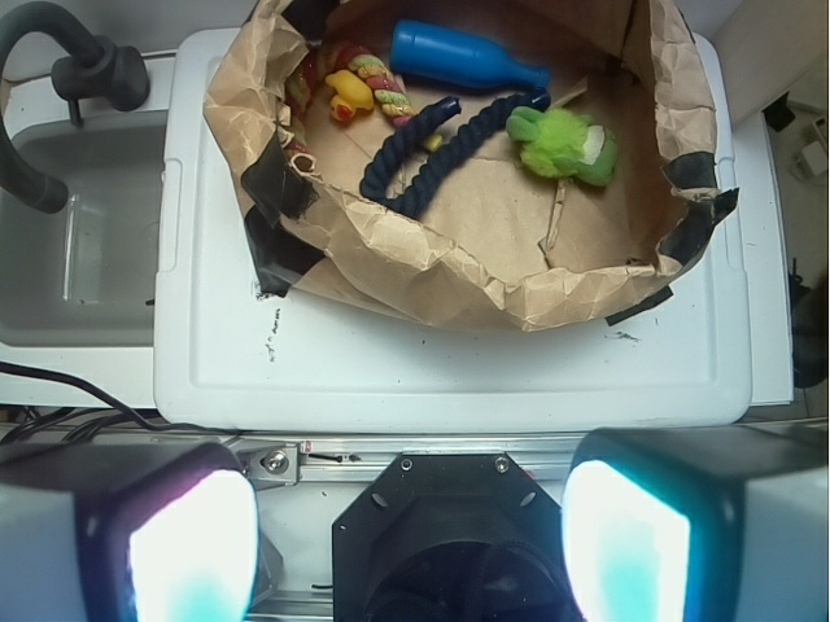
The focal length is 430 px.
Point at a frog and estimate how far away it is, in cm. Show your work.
Position in the image: (559, 144)
Endpoints: (509, 135), (616, 153)
Size in the image = √((616 - 509)² + (153 - 135)²) = 109 px
True size ≈ 7.1 cm
Depth = focal length · true size / size in the image = 430 · 7.1 / 109 = 28.0 cm
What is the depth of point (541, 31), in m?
0.297
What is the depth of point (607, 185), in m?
0.298
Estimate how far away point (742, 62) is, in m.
0.280
